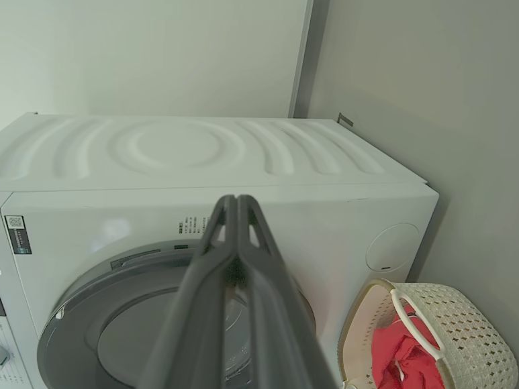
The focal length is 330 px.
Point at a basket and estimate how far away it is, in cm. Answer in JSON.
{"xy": [477, 365], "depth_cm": 38.6}
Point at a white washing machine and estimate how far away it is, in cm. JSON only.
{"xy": [62, 218], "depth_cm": 46.4}
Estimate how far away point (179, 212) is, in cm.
48.0
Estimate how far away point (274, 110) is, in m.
1.03
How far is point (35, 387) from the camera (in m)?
0.62
